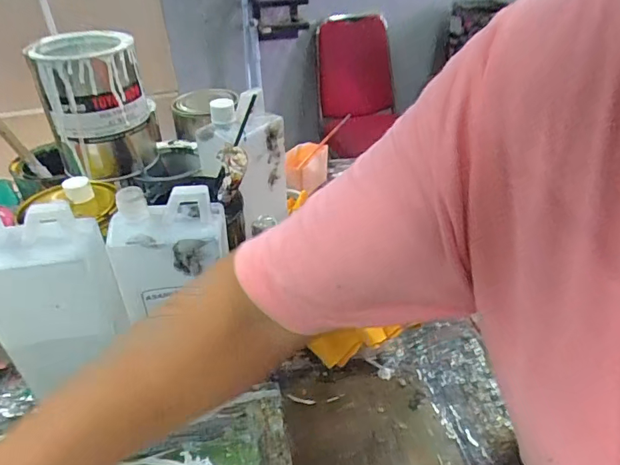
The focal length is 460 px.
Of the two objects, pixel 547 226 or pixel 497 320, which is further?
pixel 497 320

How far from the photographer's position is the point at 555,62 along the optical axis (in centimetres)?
19.2

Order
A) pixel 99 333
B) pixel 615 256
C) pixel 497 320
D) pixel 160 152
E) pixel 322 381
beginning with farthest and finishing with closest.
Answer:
pixel 160 152
pixel 322 381
pixel 99 333
pixel 497 320
pixel 615 256

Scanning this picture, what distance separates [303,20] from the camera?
6.448 ft

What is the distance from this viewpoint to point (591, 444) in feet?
0.749

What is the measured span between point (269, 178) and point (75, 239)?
0.871 ft

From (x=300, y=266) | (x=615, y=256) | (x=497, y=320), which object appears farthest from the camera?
(x=300, y=266)

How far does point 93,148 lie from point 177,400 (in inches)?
12.72

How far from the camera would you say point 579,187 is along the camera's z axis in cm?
19.8

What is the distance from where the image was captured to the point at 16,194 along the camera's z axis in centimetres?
55.6

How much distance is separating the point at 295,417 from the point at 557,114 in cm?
37.7

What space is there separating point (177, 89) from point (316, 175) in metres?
1.496

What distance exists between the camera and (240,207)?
0.497 m

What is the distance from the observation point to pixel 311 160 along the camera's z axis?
2.671 ft

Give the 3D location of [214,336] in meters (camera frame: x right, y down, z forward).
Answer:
(-0.062, 0.068, 0.300)

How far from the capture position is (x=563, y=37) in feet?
0.619

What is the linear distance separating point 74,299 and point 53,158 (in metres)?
0.277

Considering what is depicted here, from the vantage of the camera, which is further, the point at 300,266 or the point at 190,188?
the point at 190,188

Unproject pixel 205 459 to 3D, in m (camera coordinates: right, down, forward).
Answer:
(-0.094, 0.206, 0.417)

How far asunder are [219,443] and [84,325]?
0.531 feet

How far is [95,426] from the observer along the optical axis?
275mm

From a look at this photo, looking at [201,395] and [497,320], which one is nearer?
[497,320]

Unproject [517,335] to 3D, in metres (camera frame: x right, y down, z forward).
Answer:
(0.112, 0.056, 0.248)
